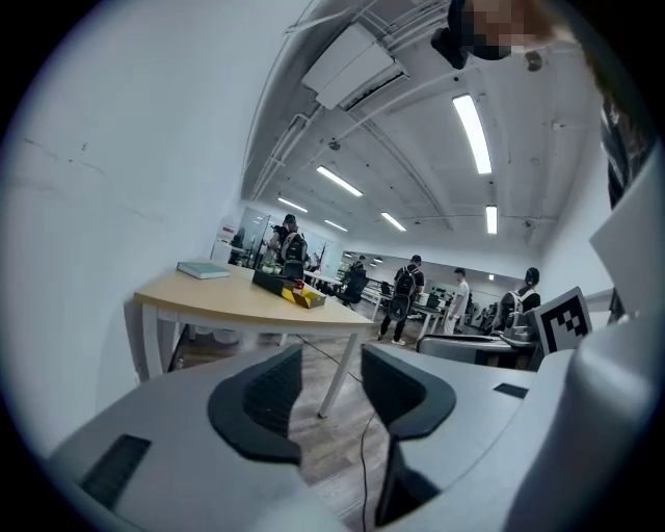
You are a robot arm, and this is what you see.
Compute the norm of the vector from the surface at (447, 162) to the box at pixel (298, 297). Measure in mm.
3609 mm
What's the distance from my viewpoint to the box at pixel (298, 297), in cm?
77.3 cm
